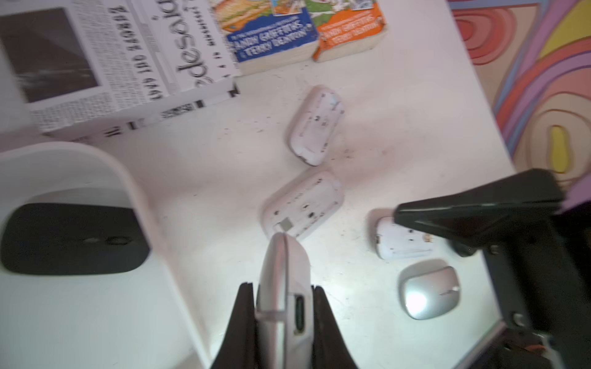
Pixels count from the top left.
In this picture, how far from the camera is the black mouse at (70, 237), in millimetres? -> 179 mm
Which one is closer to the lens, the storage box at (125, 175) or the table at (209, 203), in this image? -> the storage box
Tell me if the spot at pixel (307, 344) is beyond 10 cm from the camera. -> no
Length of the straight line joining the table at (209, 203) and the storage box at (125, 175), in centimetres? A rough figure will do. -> 9 cm
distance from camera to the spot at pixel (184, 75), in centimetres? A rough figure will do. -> 21 cm
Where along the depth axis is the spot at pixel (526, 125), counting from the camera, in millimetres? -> 456 mm
